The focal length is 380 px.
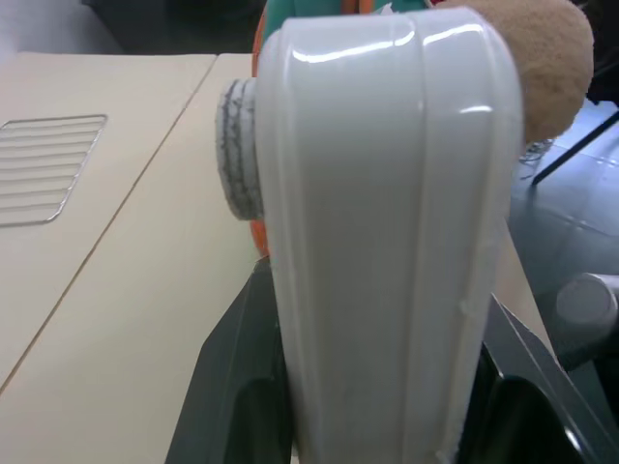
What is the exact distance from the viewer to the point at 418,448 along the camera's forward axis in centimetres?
6.2

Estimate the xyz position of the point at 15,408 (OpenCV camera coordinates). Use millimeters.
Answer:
(-218, 131, 280)

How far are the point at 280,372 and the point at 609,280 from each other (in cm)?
50.4

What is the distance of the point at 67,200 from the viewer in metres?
0.43

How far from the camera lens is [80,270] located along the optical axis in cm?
36.4

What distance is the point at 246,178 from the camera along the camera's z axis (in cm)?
6.1

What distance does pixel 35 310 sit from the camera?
1.101 ft

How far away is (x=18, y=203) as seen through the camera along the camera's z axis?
1.403 ft

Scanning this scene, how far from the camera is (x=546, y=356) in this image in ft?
0.20

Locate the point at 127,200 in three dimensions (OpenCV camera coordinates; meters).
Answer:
(-0.206, -0.037, 0.428)

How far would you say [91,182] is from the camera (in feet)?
1.48

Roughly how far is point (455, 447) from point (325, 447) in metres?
0.02

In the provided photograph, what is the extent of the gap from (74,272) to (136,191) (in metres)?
0.12

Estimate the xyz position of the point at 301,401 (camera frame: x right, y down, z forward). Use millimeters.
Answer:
(-1, 27, 60)

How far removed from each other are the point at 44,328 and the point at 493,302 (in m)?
0.37

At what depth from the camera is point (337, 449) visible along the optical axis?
0.06m
